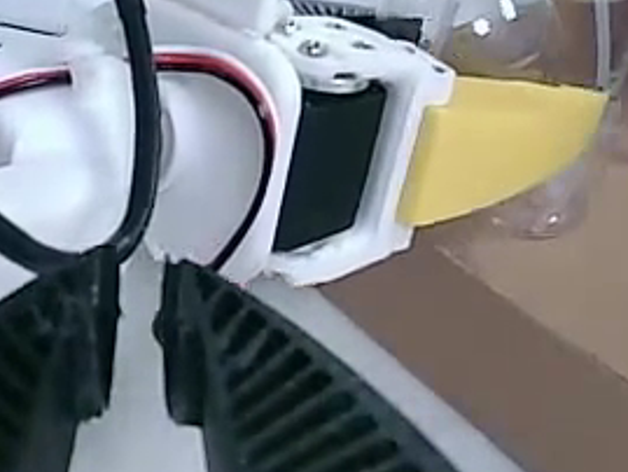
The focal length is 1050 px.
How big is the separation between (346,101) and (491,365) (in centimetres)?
8.3

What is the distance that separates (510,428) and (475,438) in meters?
0.02

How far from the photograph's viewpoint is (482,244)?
1.072ft

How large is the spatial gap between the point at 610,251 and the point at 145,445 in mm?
151

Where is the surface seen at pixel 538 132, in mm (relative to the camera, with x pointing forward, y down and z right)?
(238, -23, 49)

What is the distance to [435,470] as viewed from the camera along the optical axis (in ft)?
0.33

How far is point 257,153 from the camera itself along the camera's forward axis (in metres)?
0.19

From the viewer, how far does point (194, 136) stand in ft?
0.63

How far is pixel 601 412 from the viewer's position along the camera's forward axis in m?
0.23

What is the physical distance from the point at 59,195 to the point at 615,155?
0.734ft

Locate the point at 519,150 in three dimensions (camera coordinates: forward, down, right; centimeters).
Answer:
(23.5, -1.9, 4.4)

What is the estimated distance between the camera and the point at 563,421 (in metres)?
0.24

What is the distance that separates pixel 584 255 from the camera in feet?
1.07

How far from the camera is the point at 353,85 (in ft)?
0.63

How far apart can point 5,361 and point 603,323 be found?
225mm

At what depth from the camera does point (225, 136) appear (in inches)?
7.43

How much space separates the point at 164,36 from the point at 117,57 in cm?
1.6

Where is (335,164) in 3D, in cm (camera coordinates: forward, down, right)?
(20.2, -1.4, 0.4)
